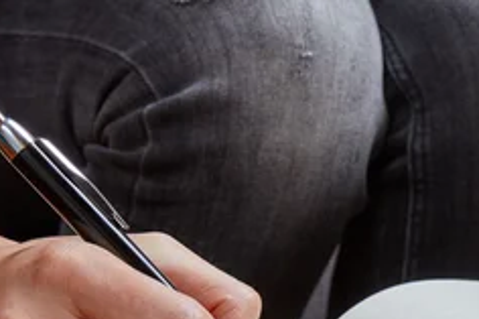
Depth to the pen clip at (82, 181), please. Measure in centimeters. 74.3cm
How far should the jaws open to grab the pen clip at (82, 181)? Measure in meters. 0.004m
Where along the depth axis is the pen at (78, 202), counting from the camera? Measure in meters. 0.734m
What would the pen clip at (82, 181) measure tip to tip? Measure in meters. 0.038m
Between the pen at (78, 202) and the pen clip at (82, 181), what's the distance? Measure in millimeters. 11mm
